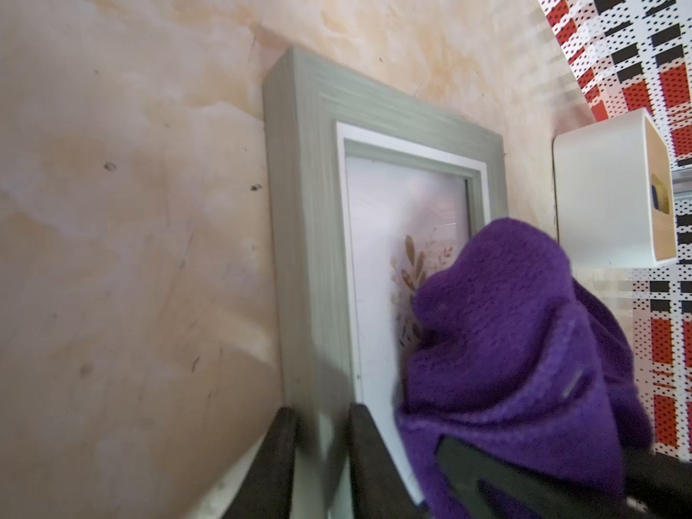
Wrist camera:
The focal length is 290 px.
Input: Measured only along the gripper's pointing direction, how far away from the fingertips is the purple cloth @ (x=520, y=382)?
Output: 0.6 cm
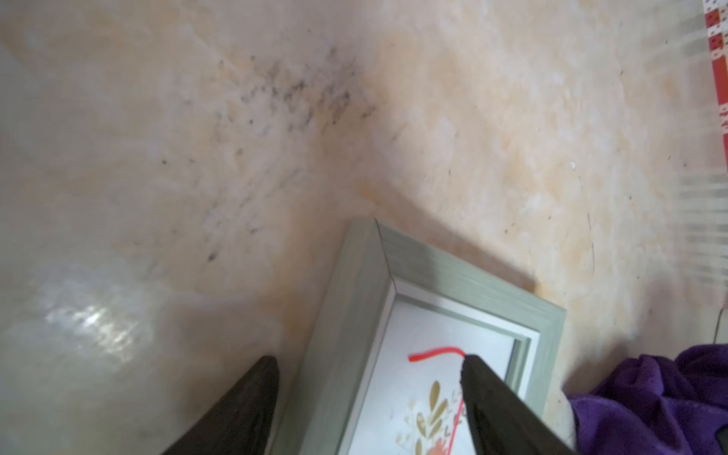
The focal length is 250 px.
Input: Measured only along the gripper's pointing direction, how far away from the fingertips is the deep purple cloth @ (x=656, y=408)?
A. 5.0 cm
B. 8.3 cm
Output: A
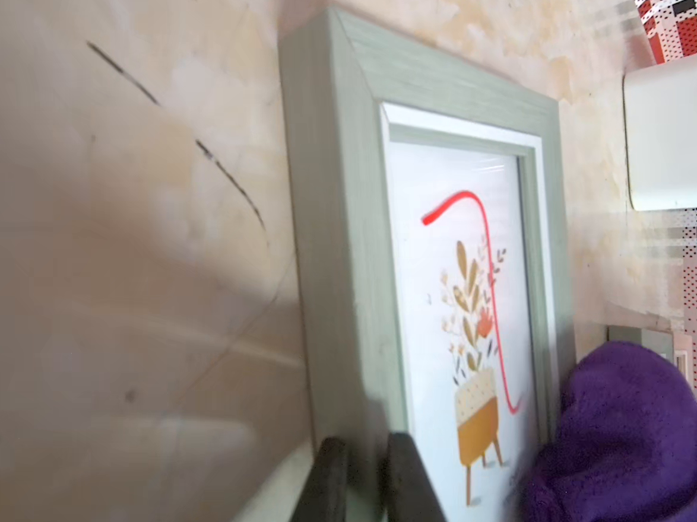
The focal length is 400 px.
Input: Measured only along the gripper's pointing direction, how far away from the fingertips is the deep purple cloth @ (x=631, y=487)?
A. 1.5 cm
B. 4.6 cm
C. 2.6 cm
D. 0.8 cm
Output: C
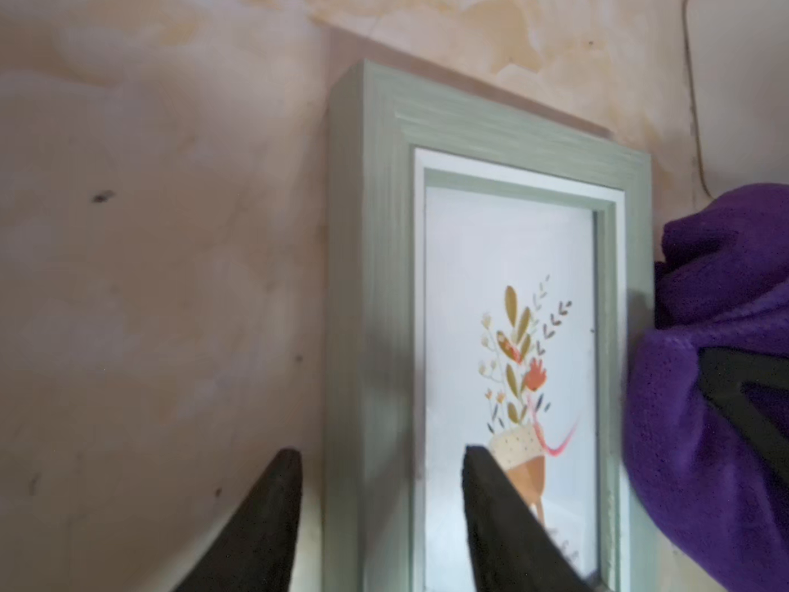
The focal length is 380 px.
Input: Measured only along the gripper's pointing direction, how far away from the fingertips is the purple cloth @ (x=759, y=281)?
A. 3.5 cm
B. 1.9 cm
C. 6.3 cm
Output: C
